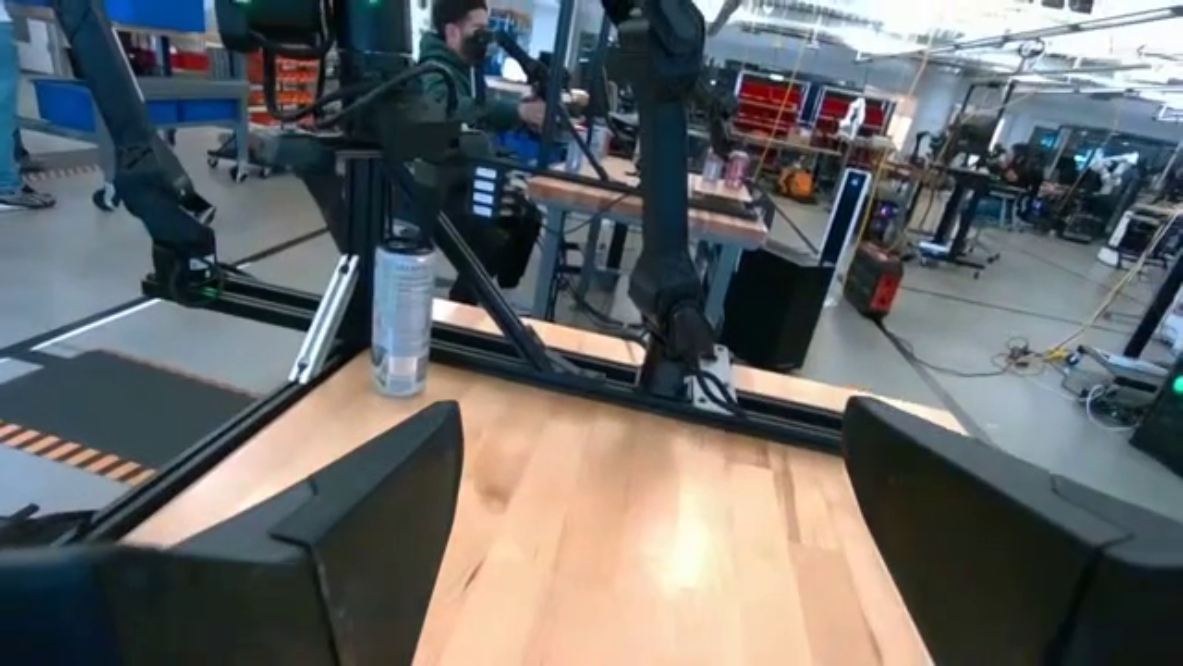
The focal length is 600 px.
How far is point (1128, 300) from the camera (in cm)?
412.4
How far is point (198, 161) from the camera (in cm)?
419.8
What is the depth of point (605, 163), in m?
2.312
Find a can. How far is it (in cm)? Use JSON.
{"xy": [403, 259], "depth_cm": 56.1}
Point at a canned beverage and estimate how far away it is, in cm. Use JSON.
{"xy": [732, 178], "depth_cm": 226.5}
